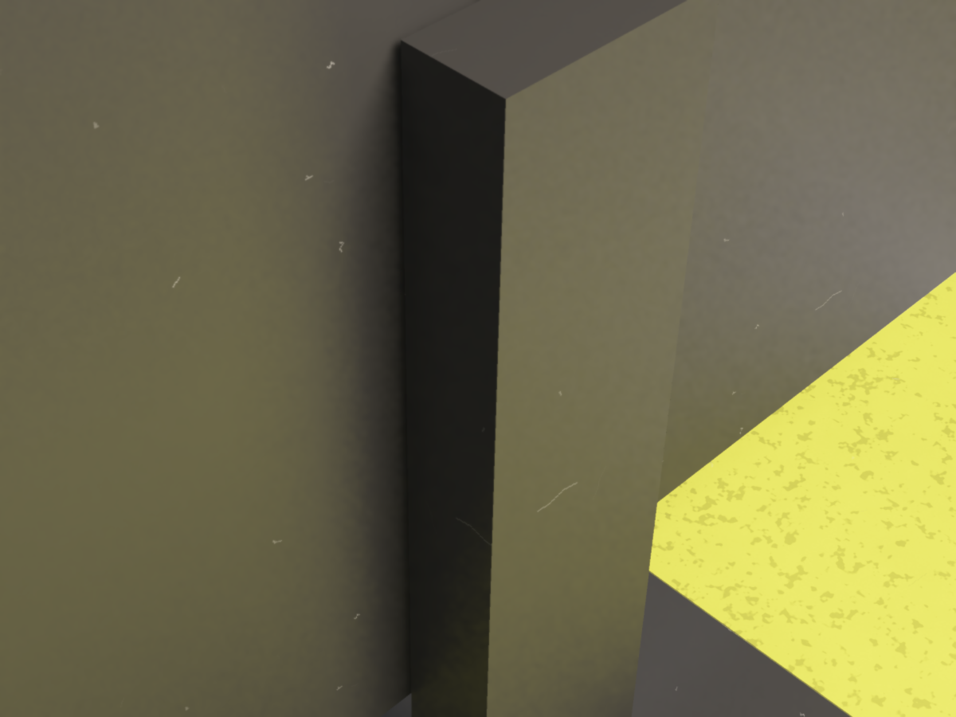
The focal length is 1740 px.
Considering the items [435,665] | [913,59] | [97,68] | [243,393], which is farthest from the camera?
[913,59]

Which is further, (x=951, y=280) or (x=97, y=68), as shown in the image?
(x=951, y=280)

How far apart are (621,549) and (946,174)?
0.560 feet

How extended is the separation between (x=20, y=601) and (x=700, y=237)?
186 millimetres

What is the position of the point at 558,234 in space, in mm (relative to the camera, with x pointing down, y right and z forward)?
(-22, 15, 314)

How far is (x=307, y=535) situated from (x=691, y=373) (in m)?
0.130

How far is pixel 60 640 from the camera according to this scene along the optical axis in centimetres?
31.1

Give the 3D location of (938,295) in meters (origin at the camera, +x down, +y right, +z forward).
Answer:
(-0.025, 0.182, 0.688)

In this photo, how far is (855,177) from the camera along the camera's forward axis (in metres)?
0.455

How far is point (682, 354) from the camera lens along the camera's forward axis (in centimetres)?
43.3

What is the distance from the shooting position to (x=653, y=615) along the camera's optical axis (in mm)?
551

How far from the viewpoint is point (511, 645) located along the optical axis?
0.383 m

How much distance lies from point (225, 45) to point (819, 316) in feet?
0.837

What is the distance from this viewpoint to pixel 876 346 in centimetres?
66.5

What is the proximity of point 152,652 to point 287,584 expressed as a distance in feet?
0.112

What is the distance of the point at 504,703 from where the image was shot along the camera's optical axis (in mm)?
395

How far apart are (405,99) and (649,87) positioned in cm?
4.5

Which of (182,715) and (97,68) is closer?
(97,68)

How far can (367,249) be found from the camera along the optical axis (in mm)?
320

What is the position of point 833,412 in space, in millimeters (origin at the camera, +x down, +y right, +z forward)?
(20, 130, 637)

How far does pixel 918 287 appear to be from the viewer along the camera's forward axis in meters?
0.525

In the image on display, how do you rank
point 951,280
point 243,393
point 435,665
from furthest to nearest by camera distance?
point 951,280, point 435,665, point 243,393

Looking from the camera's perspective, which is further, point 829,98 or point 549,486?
point 829,98
